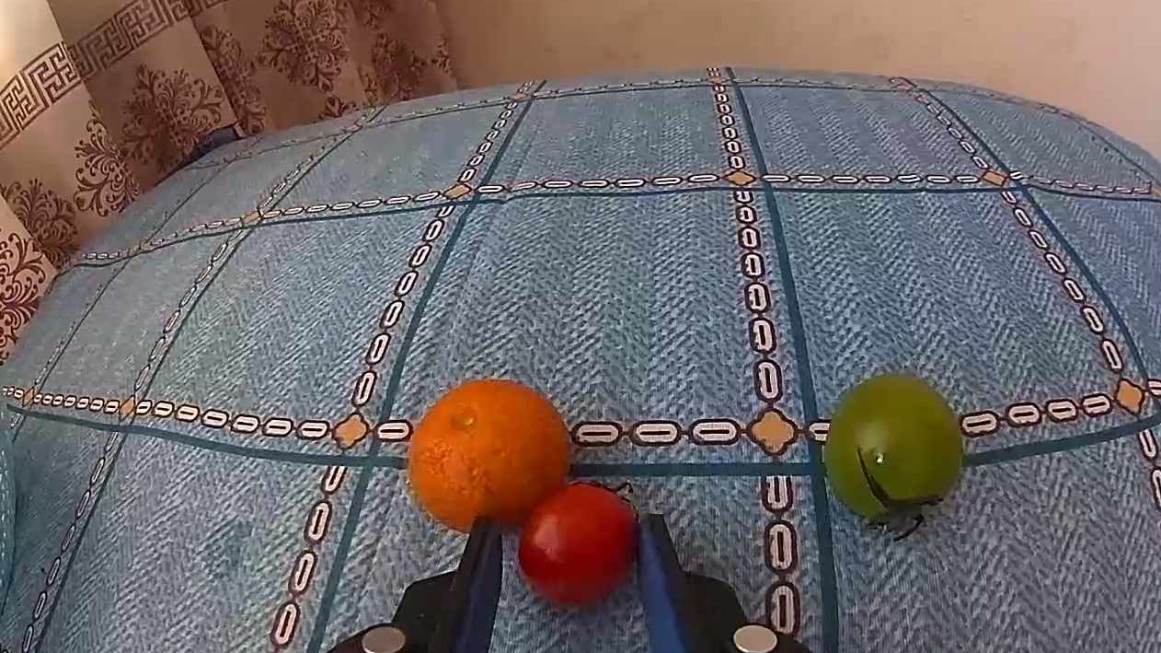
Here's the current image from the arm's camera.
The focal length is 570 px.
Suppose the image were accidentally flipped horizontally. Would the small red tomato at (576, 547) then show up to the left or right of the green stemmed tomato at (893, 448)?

Right.

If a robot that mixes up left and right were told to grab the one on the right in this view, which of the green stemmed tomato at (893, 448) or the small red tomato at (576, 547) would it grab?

The small red tomato.

